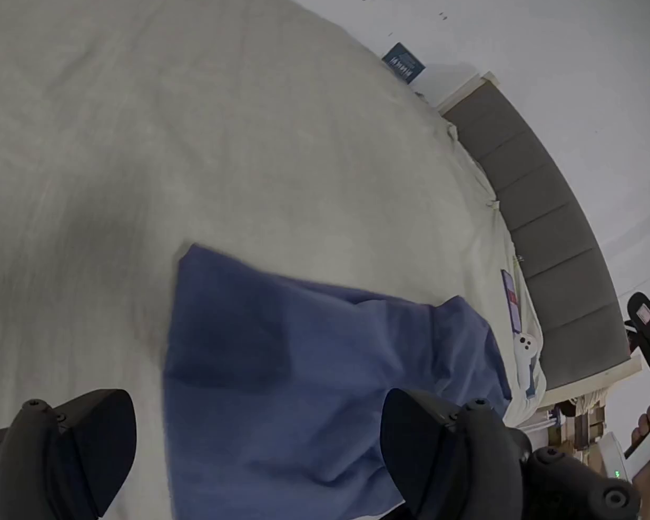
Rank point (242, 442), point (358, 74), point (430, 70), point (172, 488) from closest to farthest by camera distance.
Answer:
point (172, 488) → point (242, 442) → point (358, 74) → point (430, 70)

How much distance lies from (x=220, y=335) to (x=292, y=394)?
0.057 metres

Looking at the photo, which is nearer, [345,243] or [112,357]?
[112,357]

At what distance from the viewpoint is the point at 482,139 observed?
1000mm

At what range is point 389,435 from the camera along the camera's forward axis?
0.099 meters

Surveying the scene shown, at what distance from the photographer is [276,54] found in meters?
0.368

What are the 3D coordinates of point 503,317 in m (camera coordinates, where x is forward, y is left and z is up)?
(0.614, -0.418, -0.130)

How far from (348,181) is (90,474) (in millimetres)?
336

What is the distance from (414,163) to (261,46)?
345 mm

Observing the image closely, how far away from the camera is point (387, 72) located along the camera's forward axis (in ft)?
2.899

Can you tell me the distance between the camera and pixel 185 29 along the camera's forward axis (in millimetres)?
253

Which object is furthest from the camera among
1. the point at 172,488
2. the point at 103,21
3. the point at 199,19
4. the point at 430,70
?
the point at 430,70

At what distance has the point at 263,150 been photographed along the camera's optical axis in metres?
0.252

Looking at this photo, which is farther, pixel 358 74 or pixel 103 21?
pixel 358 74

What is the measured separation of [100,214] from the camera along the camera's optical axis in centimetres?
13.1

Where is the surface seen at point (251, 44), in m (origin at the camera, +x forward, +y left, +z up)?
(0.334, 0.086, 0.299)

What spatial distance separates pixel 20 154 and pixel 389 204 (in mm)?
385

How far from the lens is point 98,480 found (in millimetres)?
51

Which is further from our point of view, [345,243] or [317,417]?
[345,243]

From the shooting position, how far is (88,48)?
15.5 cm

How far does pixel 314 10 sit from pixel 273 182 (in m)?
0.967

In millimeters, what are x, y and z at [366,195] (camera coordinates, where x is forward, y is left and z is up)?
(353, -51, 77)

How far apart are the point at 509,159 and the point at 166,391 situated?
1.154 metres
